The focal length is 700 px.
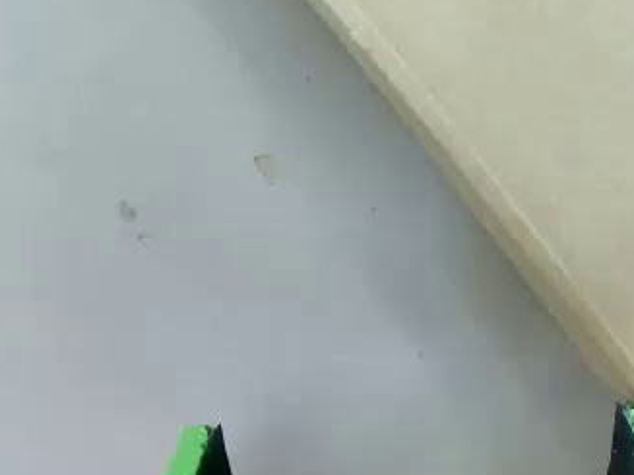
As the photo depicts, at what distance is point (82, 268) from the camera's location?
277 mm

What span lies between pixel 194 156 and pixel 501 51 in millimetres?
163

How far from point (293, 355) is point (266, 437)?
0.105 feet

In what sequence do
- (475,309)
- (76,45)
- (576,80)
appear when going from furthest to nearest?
1. (76,45)
2. (475,309)
3. (576,80)

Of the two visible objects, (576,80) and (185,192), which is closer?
(576,80)

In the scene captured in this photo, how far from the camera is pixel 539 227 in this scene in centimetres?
12.9

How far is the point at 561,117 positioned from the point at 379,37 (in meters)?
0.042

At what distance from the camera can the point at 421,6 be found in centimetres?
13.6

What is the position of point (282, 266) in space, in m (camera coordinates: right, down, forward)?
(-0.013, 0.011, 0.255)

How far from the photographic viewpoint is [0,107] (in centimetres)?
29.8

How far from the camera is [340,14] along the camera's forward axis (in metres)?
0.146

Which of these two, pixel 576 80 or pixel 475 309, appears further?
pixel 475 309

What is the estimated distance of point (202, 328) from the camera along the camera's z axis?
0.855 feet

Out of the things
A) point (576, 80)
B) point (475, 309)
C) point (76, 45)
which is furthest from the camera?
point (76, 45)

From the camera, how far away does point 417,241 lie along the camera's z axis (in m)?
0.244

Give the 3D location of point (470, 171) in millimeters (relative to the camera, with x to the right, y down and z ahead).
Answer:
(30, -13, 136)

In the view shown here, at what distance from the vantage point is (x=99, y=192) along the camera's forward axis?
0.278m

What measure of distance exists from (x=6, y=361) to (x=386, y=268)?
0.558 feet

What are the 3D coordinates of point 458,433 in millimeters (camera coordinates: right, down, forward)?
(48, 68, 233)

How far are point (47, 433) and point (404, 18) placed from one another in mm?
229

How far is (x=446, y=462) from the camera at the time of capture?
9.17 inches

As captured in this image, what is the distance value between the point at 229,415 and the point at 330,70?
5.27 inches

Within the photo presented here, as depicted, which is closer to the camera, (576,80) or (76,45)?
(576,80)
